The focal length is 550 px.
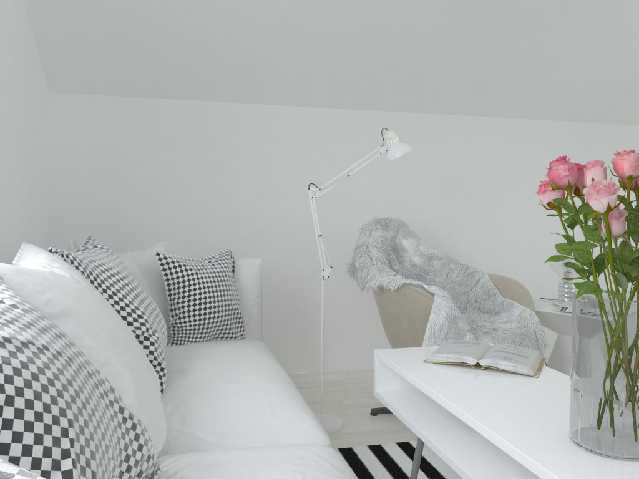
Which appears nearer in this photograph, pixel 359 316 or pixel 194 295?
pixel 194 295

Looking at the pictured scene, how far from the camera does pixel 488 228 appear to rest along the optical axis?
144 inches

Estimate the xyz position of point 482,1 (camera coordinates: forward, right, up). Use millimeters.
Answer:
(2801, 823, 1205)

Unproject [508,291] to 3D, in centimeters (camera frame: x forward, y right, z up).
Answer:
(272, 93, -26)

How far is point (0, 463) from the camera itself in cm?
39

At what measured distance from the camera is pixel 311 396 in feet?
9.73

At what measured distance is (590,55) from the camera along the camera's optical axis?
3.24 meters

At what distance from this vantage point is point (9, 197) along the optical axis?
2.26m

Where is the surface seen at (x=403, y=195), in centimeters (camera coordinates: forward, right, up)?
(351, 53, 28)

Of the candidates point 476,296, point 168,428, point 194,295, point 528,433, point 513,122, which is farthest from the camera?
point 513,122

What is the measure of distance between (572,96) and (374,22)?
1.54 meters

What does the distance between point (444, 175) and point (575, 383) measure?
257 centimetres

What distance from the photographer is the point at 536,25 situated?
117 inches

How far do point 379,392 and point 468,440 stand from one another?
441mm

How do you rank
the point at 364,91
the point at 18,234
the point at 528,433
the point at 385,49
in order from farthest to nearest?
the point at 364,91, the point at 385,49, the point at 18,234, the point at 528,433

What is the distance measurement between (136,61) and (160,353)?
1.81 m

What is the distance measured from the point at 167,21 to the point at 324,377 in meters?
2.13

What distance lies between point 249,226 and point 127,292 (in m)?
1.63

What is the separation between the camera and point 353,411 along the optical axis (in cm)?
275

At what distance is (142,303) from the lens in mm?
1707

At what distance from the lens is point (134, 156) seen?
10.2ft

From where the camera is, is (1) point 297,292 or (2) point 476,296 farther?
(1) point 297,292

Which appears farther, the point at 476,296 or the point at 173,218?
the point at 173,218
